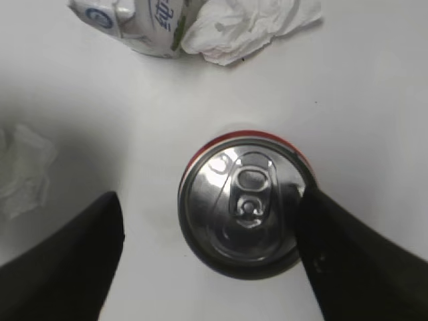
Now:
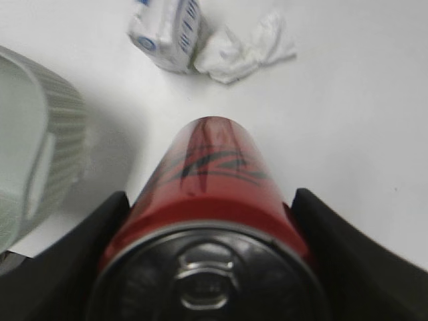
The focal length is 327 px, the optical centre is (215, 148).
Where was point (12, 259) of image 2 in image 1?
out of view
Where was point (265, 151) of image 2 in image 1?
hidden
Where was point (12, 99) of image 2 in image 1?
out of view
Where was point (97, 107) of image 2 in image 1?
[59, 110]
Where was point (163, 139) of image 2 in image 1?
[149, 147]
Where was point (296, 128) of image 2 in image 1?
[326, 121]
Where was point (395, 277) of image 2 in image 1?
on the gripper
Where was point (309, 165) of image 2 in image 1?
[346, 170]
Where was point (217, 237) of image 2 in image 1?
moved
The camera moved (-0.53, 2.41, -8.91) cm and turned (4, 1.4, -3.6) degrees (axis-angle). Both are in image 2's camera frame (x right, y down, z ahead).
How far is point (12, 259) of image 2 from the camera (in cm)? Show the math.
In image 1: out of view, so can't triangulate
Depth by eye ≈ 36.6 cm
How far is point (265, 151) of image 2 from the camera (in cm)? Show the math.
In image 1: hidden, so can't triangulate
Depth by eye ≈ 35.5 cm
